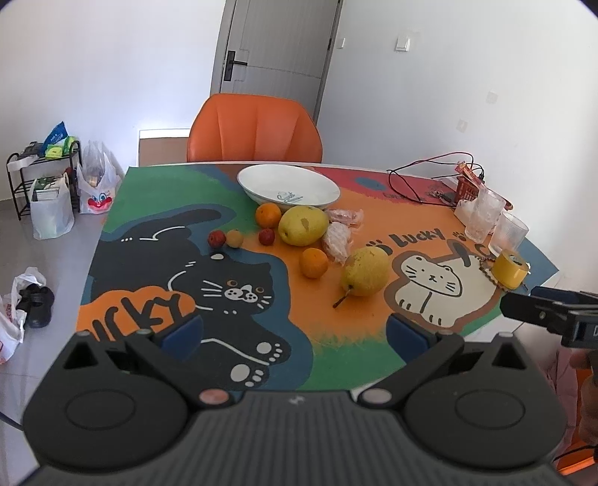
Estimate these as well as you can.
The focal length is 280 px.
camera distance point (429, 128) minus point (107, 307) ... 0.869 m
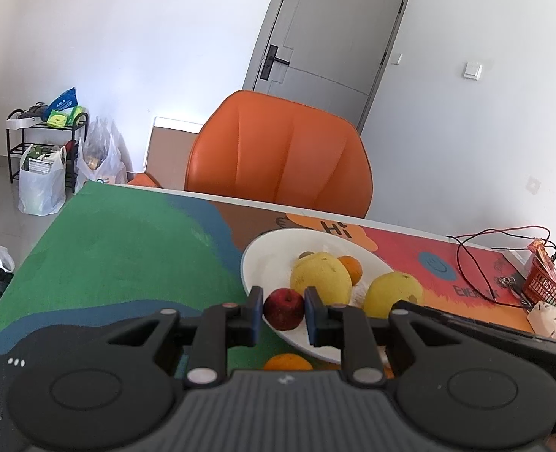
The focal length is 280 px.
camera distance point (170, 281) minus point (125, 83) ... -1.142 m
